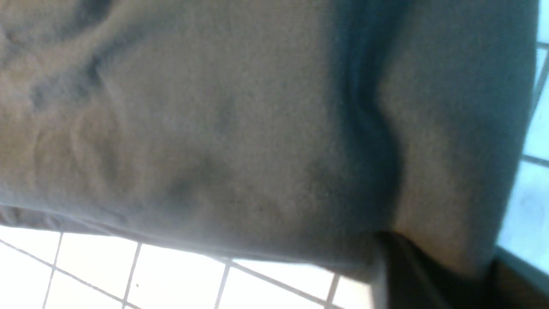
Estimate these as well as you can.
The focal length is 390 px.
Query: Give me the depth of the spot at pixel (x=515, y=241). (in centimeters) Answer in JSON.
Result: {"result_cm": 13.8}
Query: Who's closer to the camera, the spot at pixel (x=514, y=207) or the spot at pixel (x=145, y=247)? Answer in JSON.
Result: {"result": "spot at pixel (x=514, y=207)"}
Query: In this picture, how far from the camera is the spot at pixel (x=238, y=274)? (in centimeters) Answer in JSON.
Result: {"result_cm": 17.3}
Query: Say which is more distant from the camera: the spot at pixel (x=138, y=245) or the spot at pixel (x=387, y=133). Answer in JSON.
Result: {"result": "spot at pixel (x=138, y=245)"}
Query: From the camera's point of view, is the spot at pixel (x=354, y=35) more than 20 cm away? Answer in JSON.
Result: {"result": false}
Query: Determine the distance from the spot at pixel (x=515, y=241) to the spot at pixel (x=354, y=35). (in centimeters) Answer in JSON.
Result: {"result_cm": 9.2}
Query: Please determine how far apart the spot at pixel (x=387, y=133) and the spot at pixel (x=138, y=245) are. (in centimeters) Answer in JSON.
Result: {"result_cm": 13.4}
